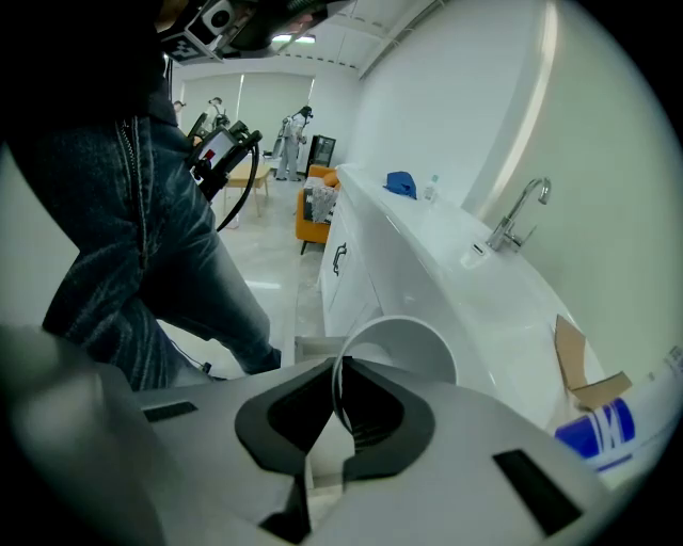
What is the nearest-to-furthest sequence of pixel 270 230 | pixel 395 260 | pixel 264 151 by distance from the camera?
pixel 395 260 → pixel 270 230 → pixel 264 151

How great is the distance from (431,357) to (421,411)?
0.08 m

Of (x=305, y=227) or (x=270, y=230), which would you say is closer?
(x=305, y=227)

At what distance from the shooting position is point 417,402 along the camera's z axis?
0.168ft

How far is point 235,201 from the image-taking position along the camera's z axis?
179.7cm

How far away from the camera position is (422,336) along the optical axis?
0.11m

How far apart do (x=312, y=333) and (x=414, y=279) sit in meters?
0.86

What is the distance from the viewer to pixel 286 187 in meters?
2.63

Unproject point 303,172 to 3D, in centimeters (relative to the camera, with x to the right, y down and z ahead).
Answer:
(-92.0, -262.9, 344.2)

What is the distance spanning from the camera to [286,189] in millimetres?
2526

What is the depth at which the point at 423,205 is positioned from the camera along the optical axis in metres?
0.60

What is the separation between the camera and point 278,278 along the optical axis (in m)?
1.13

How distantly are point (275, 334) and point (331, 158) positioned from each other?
379.1 cm

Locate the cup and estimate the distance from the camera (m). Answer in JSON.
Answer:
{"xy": [411, 347], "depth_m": 0.119}

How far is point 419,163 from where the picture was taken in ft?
2.68

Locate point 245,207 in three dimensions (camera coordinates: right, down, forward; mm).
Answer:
(-1208, -911, 1754)

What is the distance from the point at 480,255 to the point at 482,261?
0.03 metres

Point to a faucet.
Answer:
[499,234]

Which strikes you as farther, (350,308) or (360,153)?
(360,153)
